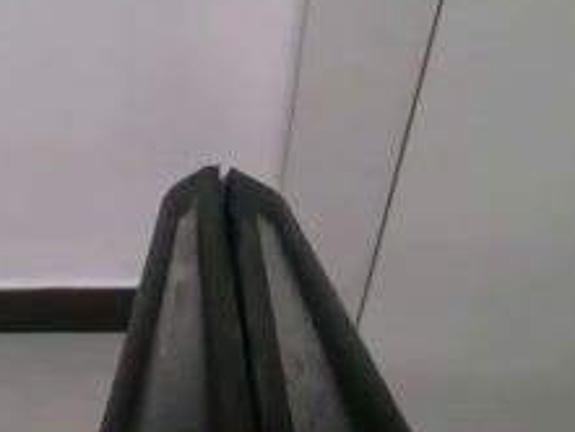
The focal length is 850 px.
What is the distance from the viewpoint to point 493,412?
2.633 feet

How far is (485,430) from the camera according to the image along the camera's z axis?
0.822 metres

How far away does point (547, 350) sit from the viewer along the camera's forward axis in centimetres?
74.8

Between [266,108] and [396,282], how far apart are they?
10.73 inches

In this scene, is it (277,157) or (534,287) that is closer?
(534,287)

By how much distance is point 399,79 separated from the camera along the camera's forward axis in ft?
1.739

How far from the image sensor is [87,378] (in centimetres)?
96.1

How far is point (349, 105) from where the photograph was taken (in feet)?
2.019

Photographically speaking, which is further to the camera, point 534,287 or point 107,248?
point 107,248

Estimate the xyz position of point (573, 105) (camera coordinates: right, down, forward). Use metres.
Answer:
(0.176, -0.070, 0.571)

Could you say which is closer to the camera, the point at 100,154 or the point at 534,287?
the point at 534,287

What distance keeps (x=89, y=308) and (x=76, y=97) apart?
285mm

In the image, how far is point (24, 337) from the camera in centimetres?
98.2

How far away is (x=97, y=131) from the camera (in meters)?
0.835

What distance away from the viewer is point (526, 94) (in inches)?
21.97

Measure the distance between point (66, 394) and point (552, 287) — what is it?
1.778 feet

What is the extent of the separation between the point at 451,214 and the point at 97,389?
0.478m

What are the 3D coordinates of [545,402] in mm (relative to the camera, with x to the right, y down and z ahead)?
(226, 168, 801)

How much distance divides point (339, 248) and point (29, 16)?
355mm

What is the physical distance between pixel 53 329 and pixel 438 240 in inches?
21.10

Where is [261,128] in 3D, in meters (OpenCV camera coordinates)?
(-0.031, -0.088, 0.869)
